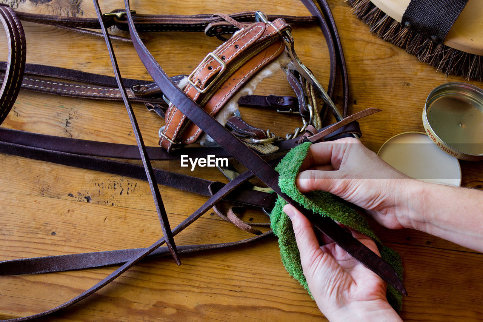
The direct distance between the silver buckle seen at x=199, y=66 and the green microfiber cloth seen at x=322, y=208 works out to 22.2 cm.
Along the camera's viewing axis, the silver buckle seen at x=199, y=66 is 45.5 cm out.
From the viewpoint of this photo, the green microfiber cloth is 41.9 cm away.
